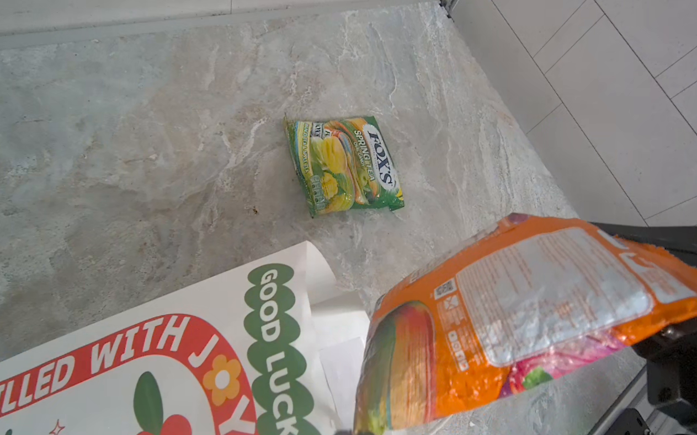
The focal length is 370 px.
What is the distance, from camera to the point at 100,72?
0.456 metres

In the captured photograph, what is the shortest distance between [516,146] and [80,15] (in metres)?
0.670

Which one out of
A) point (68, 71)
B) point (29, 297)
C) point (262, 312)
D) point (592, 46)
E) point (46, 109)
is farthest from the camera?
point (592, 46)

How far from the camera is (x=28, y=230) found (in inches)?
14.27

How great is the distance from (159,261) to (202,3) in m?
0.371

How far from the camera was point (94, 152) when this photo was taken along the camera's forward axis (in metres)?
0.414

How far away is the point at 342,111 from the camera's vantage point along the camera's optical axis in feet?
1.829

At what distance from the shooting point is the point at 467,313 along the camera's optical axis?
0.135m

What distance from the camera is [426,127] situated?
0.602m

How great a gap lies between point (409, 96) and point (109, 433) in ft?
1.853

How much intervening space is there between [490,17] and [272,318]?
2.547 ft

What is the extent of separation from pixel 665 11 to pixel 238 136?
0.624 meters

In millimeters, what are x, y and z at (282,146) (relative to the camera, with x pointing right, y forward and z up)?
(-89, 498, 86)

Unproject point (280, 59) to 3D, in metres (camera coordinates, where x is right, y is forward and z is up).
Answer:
(-0.101, 0.558, 0.215)

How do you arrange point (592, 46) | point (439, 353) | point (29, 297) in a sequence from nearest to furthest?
1. point (439, 353)
2. point (29, 297)
3. point (592, 46)

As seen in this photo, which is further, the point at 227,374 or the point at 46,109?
the point at 46,109

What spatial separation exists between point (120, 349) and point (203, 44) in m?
0.434

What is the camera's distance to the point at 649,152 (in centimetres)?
59.7

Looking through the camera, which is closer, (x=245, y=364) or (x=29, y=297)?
(x=245, y=364)

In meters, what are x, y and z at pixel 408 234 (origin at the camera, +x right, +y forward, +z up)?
(0.082, 0.508, -0.024)

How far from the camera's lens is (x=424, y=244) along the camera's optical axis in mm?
509

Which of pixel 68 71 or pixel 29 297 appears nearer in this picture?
pixel 29 297

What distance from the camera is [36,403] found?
203 millimetres
